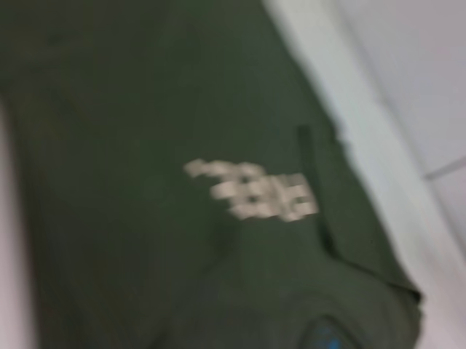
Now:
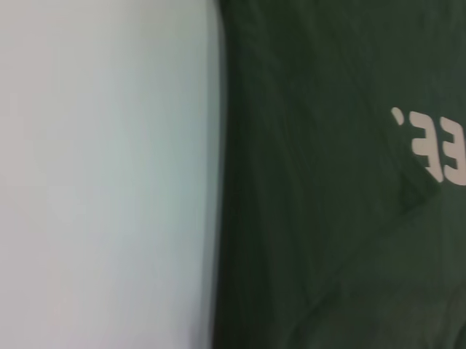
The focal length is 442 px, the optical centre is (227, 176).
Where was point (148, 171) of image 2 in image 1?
out of view
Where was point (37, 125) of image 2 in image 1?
out of view
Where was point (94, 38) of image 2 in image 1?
out of view
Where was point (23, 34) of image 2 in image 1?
out of view
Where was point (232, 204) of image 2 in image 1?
[51, 260]
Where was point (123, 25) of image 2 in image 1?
out of view
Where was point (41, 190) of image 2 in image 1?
out of view
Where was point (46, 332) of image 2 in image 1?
out of view
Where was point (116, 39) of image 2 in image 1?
out of view
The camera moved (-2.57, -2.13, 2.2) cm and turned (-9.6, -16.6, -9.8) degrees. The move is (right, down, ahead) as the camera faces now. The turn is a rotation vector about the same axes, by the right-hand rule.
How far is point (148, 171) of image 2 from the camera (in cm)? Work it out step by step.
In image 1: out of view, so can't triangulate
Depth by eye: about 20.0 cm
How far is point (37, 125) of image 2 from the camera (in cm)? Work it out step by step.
In image 1: out of view, so can't triangulate
Depth by eye: about 17.7 cm
